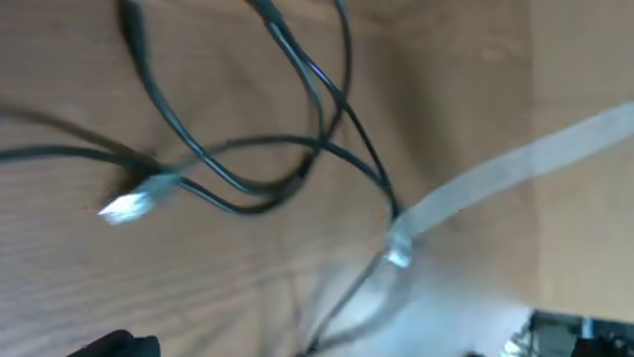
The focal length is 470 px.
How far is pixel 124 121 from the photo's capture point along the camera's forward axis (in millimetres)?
242

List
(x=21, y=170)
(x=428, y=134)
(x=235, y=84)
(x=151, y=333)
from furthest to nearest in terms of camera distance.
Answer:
(x=428, y=134) > (x=235, y=84) > (x=151, y=333) > (x=21, y=170)

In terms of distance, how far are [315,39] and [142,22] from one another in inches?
5.52

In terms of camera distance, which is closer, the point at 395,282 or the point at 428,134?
the point at 395,282

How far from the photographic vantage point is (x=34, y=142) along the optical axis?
0.693ft

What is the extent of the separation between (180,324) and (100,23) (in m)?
0.157

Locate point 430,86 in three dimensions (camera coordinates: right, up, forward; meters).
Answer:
(0.123, 0.099, 0.503)

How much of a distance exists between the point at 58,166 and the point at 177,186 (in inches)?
2.36

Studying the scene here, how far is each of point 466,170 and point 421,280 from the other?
171 mm

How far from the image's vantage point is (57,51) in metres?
0.219

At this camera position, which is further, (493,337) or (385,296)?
(493,337)

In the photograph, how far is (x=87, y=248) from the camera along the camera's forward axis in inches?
8.97

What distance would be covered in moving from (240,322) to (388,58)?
0.879ft

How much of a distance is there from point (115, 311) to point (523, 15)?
77.9 centimetres

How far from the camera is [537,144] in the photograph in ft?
2.758

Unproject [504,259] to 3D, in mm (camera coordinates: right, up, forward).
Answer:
(294, -126, 709)

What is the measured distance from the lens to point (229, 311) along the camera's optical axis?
0.291 metres

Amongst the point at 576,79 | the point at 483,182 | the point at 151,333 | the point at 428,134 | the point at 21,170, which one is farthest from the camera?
the point at 576,79

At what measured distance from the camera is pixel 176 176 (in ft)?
0.866

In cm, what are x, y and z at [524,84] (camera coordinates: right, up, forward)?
(36.0, 16.3, 78.6)

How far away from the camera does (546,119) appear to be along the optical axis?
824 millimetres

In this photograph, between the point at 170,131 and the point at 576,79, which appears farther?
the point at 576,79

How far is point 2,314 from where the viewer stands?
0.663ft
